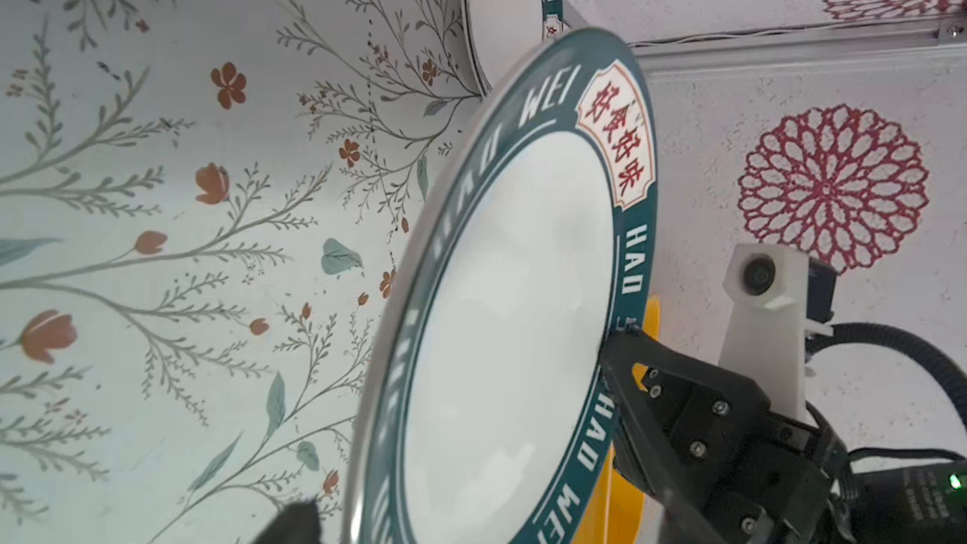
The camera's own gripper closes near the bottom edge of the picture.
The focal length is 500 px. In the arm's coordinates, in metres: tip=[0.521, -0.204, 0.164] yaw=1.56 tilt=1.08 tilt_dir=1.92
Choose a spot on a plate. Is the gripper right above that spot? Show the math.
Plate: at (486, 412)
Going straight down, the gripper lands at: (394, 497)
Error right in the image ~ 0.049 m
Error up in the image ~ -0.005 m, after correcting for the viewing angle (in raw pixels, the point is above the landing spot)
Image right, in the arm's axes = (cos(yaw), sin(yaw)) = (cos(1.56), sin(1.56)) = (0.011, 1.000)
Image up, in the arm's axes = (-sin(yaw), cos(yaw)) = (-1.000, 0.011)
Move = error right * image right + error up * image up = 0.049 * (0.011, 1.000) + (-0.005) * (-1.000, 0.011) = (0.006, 0.049) m
Target = tip + move = (0.521, -0.204) + (0.006, 0.049) = (0.527, -0.155) m
Length of the move = sqrt(0.006**2 + 0.049**2) = 0.049 m
Lined up (within 0.02 m)? 0.049 >= 0.02, so no
